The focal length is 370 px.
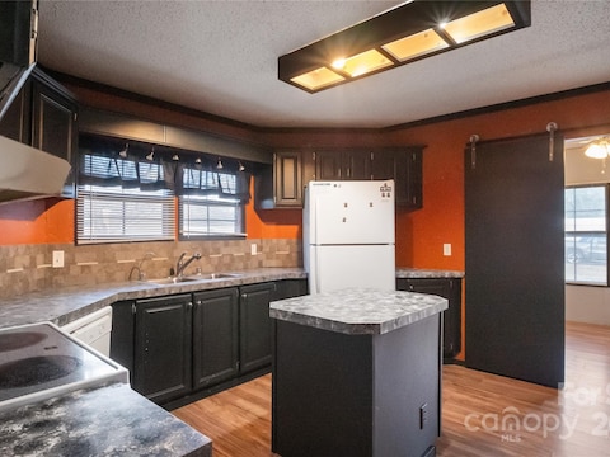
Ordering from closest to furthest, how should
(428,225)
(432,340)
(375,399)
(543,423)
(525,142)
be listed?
(375,399) → (432,340) → (543,423) → (525,142) → (428,225)

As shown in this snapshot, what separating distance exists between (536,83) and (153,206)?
11.1 ft

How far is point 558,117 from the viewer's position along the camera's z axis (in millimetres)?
3365

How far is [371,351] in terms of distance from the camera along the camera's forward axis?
1.71 metres

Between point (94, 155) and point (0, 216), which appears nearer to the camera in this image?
point (0, 216)

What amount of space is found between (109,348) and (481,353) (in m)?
3.21

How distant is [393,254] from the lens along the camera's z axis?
364cm

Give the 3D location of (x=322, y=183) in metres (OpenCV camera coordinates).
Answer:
(0.16, -0.44, 3.63)

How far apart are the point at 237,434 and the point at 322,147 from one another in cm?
280

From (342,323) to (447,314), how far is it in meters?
2.41

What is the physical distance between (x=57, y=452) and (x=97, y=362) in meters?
0.52

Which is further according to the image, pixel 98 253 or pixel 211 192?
pixel 211 192

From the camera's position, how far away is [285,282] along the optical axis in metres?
3.55

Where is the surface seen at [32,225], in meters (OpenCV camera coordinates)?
(-1.91, -0.02, 2.50)

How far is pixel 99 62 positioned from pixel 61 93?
0.36 m

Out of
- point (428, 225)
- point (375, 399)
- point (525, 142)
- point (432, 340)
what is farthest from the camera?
point (428, 225)

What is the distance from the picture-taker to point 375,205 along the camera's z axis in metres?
3.64

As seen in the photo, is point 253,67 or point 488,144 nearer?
point 253,67

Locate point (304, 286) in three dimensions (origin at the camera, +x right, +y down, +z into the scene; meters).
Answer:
(-0.01, 0.56, 3.65)

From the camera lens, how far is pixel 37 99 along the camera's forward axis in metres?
2.11

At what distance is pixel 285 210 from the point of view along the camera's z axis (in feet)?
14.0

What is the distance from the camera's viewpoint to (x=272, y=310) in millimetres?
2001

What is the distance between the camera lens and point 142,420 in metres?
0.79
